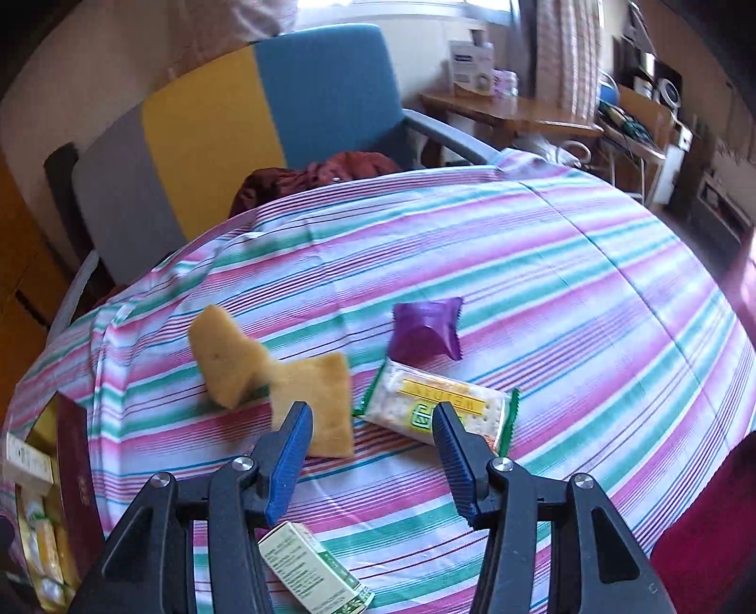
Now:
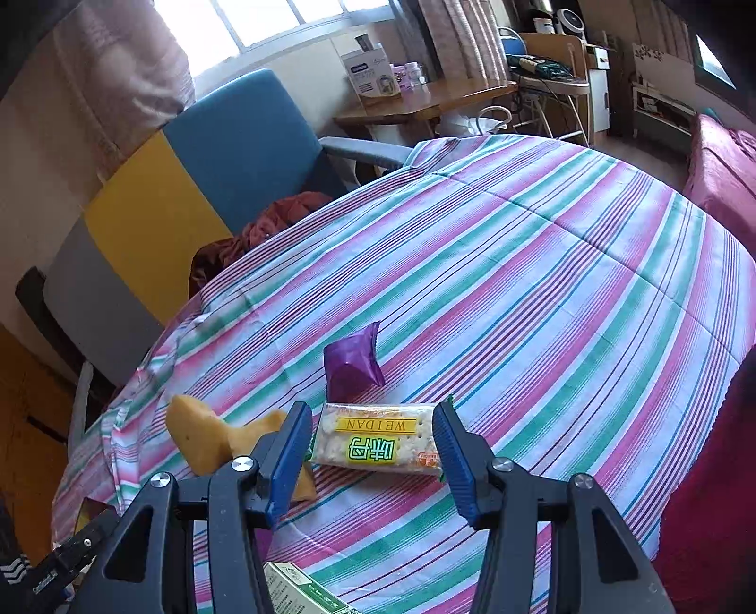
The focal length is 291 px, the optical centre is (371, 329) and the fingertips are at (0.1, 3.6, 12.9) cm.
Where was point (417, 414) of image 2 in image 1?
[486, 397]
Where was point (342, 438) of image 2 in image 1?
[404, 401]
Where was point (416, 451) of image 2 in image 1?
[481, 433]
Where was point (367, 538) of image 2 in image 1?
[400, 513]
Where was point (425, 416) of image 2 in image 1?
[493, 401]
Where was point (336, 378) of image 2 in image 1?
[410, 337]
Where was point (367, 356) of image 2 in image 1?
[447, 327]
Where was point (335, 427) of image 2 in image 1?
[399, 388]
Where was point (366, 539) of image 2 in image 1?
[400, 513]
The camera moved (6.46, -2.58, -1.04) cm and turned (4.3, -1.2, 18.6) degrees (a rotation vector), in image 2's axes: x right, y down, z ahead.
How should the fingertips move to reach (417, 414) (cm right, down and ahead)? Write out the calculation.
In image 1: (486, 397)
Lens distortion: too large to triangulate
Depth by eye: about 19.1 cm
Right of the camera: about 3.2 cm
Down from the camera: about 5.8 cm
From the fingertips = (right, down, depth) - fingertips = (3.2, 5.8, 19.1) - (0.1, 3.6, 12.9) = (3.1, 2.2, 6.2) cm
Would closing now pinch that exact spot? no
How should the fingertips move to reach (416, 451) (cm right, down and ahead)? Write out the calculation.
In image 1: (481, 433)
Lens distortion: too large to triangulate
Depth by eye: about 17.4 cm
Right of the camera: about 2.9 cm
Down from the camera: about 7.9 cm
From the fingertips = (right, down, depth) - fingertips = (2.9, 7.9, 17.4) - (0.1, 3.6, 12.9) = (2.8, 4.3, 4.5) cm
Would closing now pinch that exact spot? no
